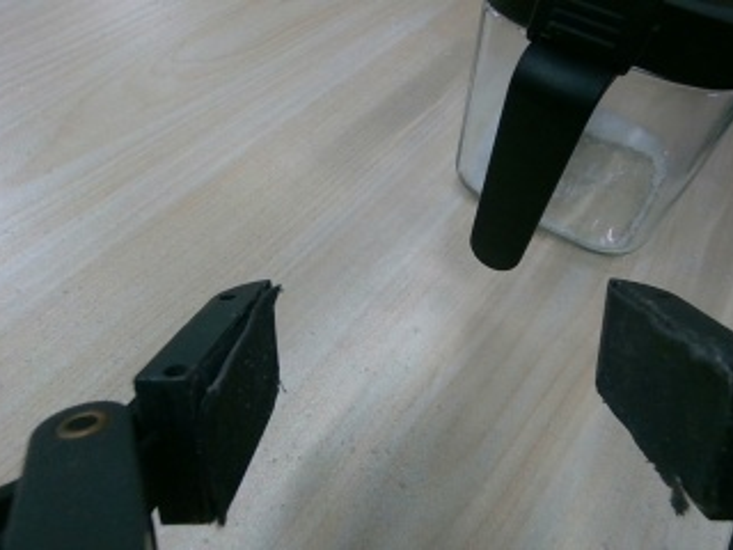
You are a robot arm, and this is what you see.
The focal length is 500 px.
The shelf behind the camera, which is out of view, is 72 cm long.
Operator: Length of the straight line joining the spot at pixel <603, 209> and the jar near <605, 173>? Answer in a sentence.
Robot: From the spot at pixel <603, 209> to the jar near <605, 173> it is 15 millimetres.
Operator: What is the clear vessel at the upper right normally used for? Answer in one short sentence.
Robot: It is normally used to hold liquids or other contents.
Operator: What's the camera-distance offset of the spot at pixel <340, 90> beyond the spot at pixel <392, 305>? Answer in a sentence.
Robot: The extra depth of the spot at pixel <340, 90> over the spot at pixel <392, 305> is 62 millimetres.
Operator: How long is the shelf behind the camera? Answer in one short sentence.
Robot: The shelf behind the camera is 72 cm long.
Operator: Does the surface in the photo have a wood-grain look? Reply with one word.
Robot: Yes
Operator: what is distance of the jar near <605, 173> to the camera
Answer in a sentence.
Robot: Relative to the camera, the jar near <605, 173> sits at a depth of 143 millimetres.
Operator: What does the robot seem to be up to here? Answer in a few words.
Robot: Reaching toward a container's handle
